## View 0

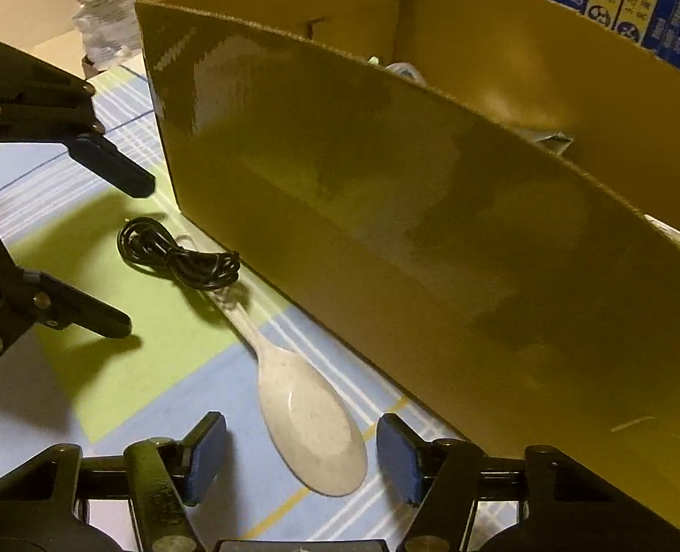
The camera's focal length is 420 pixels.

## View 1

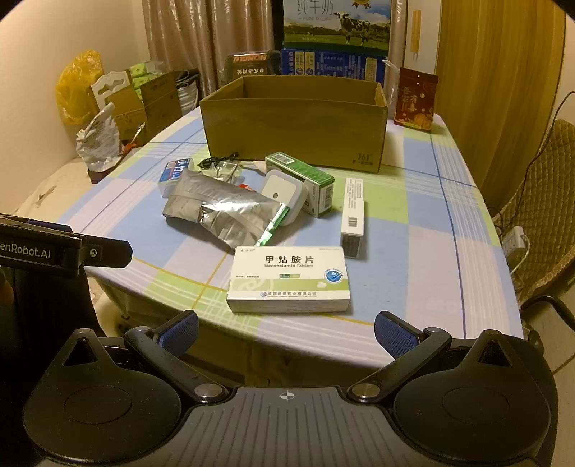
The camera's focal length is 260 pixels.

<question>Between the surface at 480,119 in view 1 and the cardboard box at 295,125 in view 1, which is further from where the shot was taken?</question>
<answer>I think the surface at 480,119 in view 1.</answer>
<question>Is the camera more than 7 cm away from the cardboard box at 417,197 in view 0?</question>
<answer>Yes.</answer>
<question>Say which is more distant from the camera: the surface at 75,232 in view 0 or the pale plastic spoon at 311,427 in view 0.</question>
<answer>I think the surface at 75,232 in view 0.</answer>
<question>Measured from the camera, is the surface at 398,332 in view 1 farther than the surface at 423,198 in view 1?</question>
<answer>No.</answer>
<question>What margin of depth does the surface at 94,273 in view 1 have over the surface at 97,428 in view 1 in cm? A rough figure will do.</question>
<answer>30 cm farther.</answer>
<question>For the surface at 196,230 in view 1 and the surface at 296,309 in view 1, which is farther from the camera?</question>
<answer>It's the surface at 196,230 in view 1.</answer>
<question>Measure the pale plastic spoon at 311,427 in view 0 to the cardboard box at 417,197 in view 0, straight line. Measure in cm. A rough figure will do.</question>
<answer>Somewhere around 9 cm.</answer>
